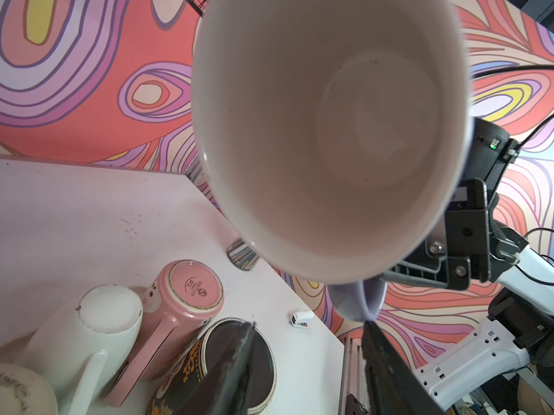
The pink mug at pixel 195,285 is located 252 millimetres from the end effector's fingertips.
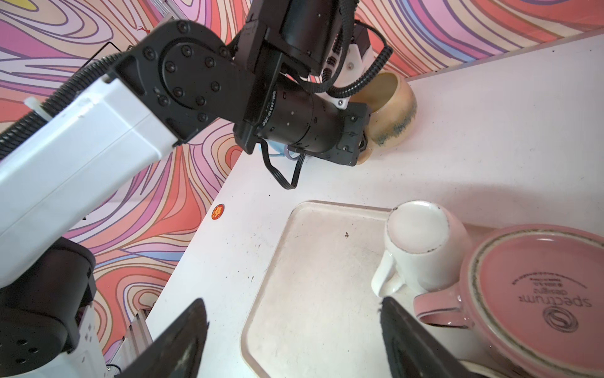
The tray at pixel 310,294 is located 263 millimetres from the end effector's fingertips.
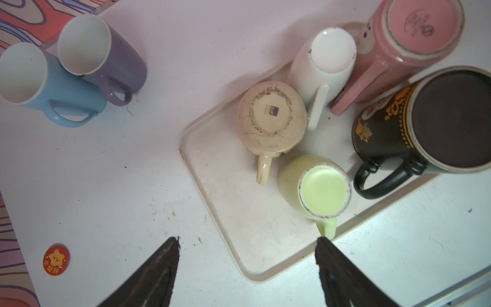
The tray at pixel 229,202 is located 207 millimetres from the end effector's fingertips.
